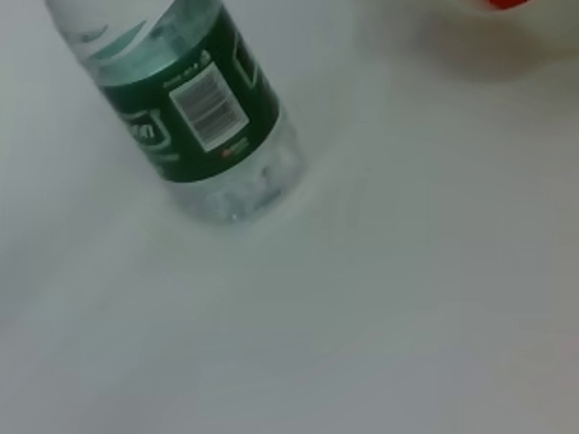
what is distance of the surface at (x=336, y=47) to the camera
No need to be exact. 53 centimetres
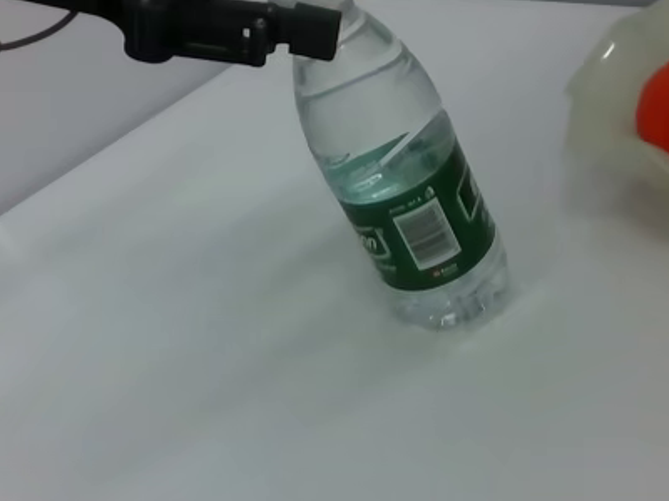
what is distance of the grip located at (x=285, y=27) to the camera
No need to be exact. 39 centimetres
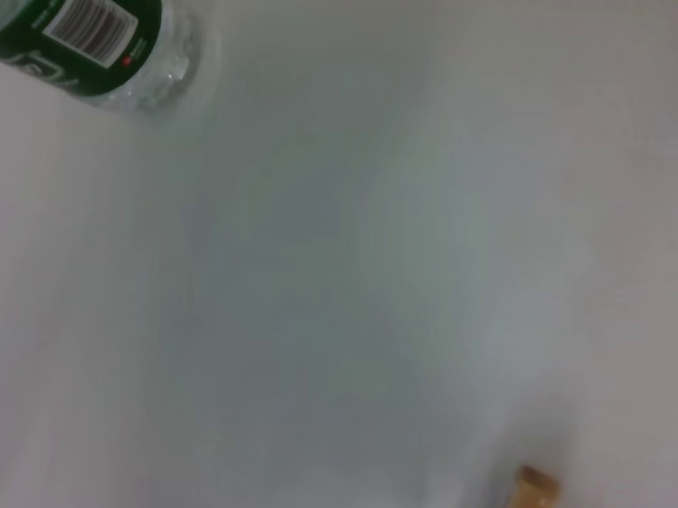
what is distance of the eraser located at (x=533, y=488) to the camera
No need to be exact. 20 centimetres
